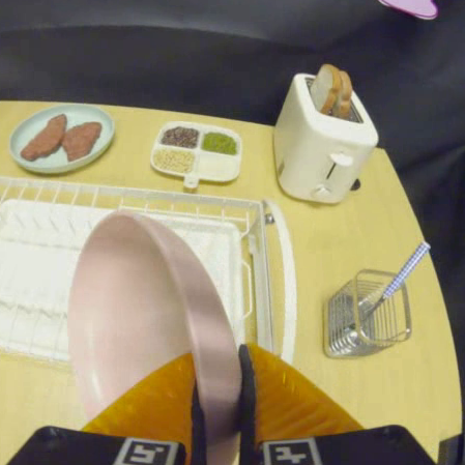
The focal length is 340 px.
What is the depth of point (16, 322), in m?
0.333
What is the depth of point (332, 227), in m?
0.570
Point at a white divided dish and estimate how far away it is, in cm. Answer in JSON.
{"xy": [213, 167], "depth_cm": 59.4}
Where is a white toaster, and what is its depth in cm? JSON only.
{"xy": [324, 143], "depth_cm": 47.5}
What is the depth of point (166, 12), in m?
0.557
